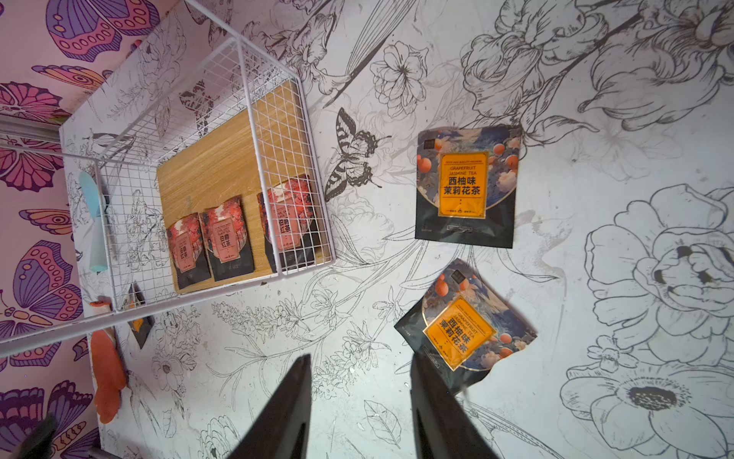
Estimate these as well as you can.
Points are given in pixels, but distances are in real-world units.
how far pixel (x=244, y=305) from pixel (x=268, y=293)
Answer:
approx 0.051 m
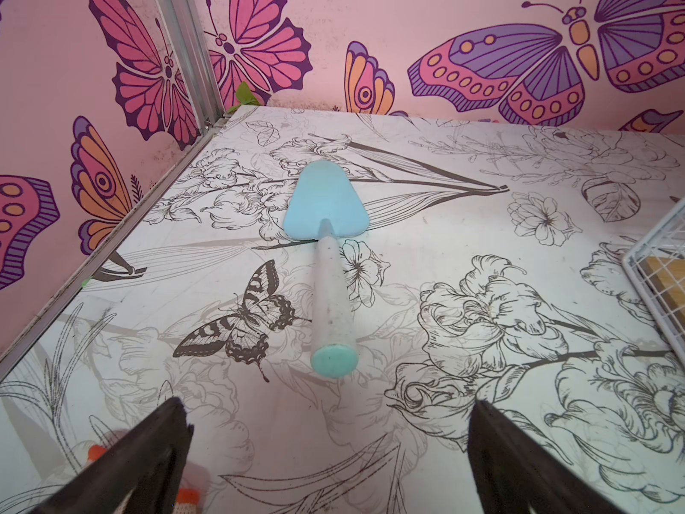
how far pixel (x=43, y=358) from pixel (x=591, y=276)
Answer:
approx 0.385 m
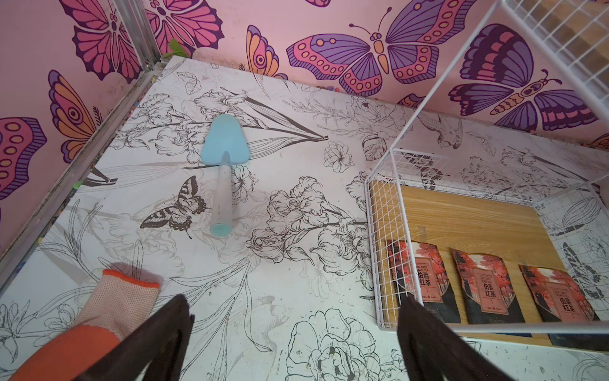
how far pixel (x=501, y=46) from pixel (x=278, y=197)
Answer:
approx 0.460 m
